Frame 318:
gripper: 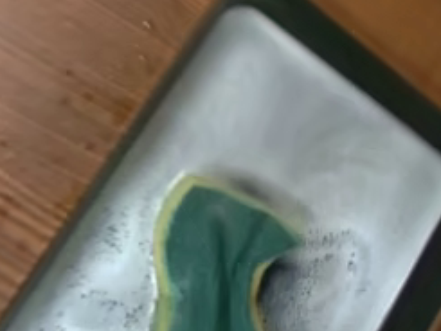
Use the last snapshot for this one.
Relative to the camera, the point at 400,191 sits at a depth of 13.1 inches.
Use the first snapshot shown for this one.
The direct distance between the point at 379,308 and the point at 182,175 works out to 5.4 inches.
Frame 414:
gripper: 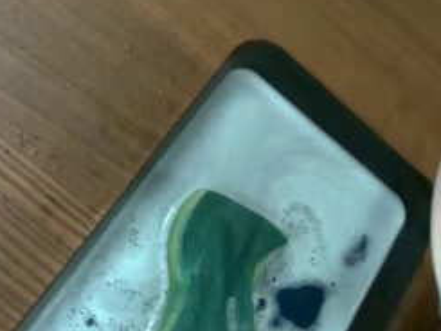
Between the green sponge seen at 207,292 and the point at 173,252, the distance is 1.3 inches.
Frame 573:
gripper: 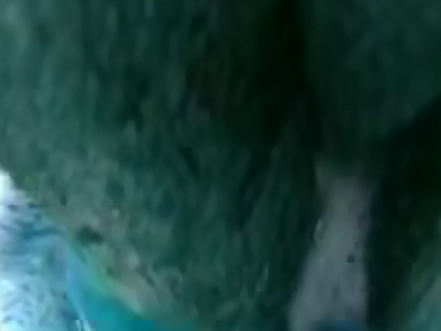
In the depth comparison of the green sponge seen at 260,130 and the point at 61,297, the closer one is the green sponge seen at 260,130.
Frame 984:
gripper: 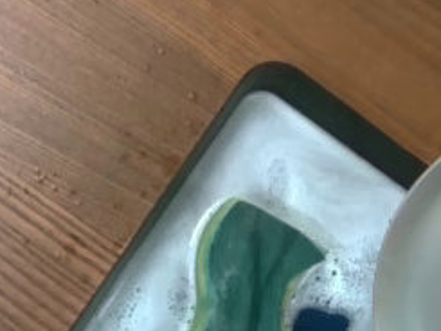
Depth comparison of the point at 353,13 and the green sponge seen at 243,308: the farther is the point at 353,13.
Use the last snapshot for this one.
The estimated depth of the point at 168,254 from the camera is 13.5 inches.
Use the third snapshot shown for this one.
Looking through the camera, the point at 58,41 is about 2.9 inches away.
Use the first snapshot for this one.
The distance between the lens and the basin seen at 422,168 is 13.2 inches.
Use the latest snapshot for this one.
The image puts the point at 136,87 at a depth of 14.3 inches.
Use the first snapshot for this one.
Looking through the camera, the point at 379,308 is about 12.9 inches away.
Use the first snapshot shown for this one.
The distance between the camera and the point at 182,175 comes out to 12.1 inches.
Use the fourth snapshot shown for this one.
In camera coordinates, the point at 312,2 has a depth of 15.7 inches.
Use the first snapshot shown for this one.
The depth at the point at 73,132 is 11.8 inches.
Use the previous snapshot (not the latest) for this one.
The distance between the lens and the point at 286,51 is 2.7 inches.
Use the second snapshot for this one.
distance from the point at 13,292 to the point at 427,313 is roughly 11.3 inches
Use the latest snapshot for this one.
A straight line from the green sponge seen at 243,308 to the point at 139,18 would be 7.4 inches long.
